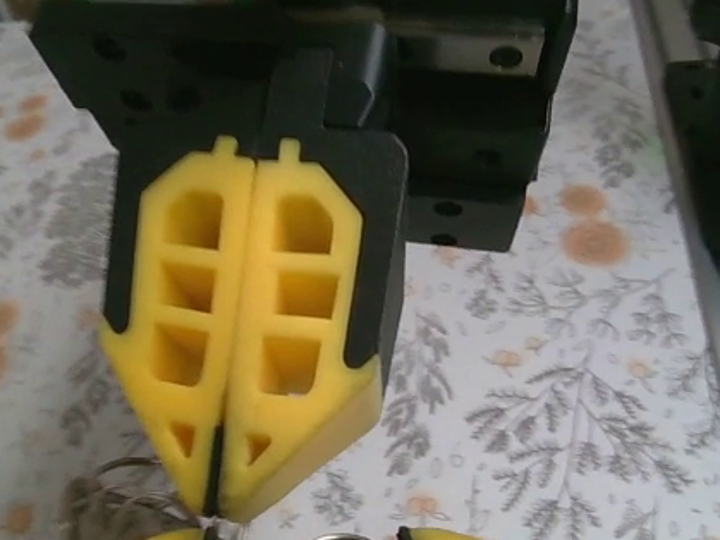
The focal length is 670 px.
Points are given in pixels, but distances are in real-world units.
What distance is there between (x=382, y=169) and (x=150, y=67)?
0.052 meters

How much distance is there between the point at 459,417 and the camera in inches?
13.89

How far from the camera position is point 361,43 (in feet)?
0.383

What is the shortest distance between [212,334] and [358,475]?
0.795ft

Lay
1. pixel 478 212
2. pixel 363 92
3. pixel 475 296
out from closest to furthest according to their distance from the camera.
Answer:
1. pixel 363 92
2. pixel 478 212
3. pixel 475 296

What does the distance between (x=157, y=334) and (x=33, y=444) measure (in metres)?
0.301

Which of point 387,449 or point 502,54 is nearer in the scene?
point 502,54

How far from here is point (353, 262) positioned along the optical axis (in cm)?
10.9

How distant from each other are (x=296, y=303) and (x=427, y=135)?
0.048m

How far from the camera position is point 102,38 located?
0.124 metres

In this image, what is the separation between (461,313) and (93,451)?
22.5cm

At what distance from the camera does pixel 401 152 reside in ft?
0.365

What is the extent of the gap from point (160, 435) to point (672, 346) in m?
0.331

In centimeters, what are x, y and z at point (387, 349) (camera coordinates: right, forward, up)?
(0.5, 11.8, -1.4)

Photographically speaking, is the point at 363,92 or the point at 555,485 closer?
the point at 363,92

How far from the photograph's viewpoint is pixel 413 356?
15.04 inches

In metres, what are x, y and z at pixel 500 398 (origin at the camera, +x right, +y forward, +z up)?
(0.074, 0.359, -0.068)

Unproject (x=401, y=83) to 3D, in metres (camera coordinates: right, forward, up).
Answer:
(0.008, 0.137, 0.037)

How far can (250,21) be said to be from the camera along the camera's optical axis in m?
0.120

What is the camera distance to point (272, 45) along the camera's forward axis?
118mm

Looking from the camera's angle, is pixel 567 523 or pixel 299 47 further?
pixel 567 523

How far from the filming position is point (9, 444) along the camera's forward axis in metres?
0.361

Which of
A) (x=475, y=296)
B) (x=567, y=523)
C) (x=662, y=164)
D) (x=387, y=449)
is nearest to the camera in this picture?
(x=567, y=523)
